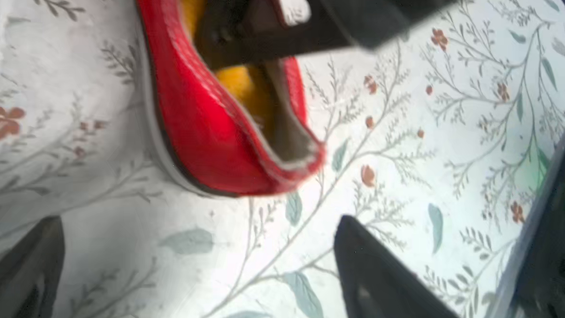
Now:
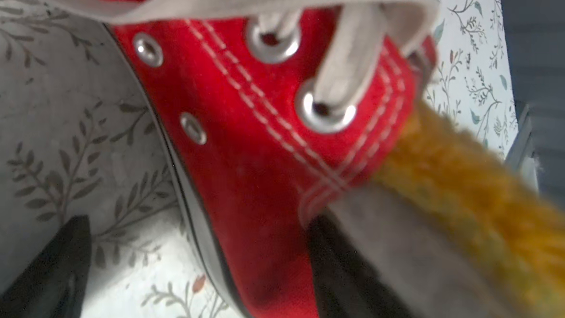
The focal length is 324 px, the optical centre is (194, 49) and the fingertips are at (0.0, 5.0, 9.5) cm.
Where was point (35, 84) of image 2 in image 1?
[108, 9]
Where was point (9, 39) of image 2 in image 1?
out of view
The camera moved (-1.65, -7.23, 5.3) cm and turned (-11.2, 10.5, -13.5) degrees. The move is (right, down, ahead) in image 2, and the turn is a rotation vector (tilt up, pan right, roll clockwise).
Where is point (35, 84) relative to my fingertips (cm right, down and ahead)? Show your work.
In image 1: (108, 9)
Lens distortion: small
Without the rotation = (108, 9) rotated by (11.2, -10.5, 13.5) degrees = (56, -92)
Disparity in y = -92 - 84 = -176 px
Pixels from centre = -92 - 49 = -141 px
Depth = (focal length · move down - pixels from centre · move ahead) / disparity = (324 · (-7.23) - (-141) · 5.3) / (-176) = (-2342.52 - (-747.3)) / (-176) = -1595.22 / (-176) = 9.1 cm
Right of the camera = (x - centre x) · depth / focal length = (35 - 194) · 9.1 / 324 = -4.5 cm
Down from the camera = (y - centre y) · depth / focal length = (84 - 49) · 9.1 / 324 = 1.0 cm
From the fingertips = (right, down, depth) - fingertips = (-4.5, 1.0, 9.1) - (0.0, 5.0, 9.5) = (-4.5, -4.0, -0.4) cm
Between the fingers? no
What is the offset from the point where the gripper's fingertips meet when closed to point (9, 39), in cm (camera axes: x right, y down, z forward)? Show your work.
In image 1: out of view, so can't triangulate
Depth ≈ 9.1 cm
Right of the camera = (x - centre x) · depth / focal length = (9 - 194) · 9.1 / 324 = -5.2 cm
Down from the camera = (y - centre y) · depth / focal length = (39 - 49) · 9.1 / 324 = -0.3 cm
From the fingertips = (right, down, depth) - fingertips = (-5.2, -0.3, 9.1) - (0.0, 5.0, 9.5) = (-5.2, -5.3, -0.4) cm
Between the fingers? no
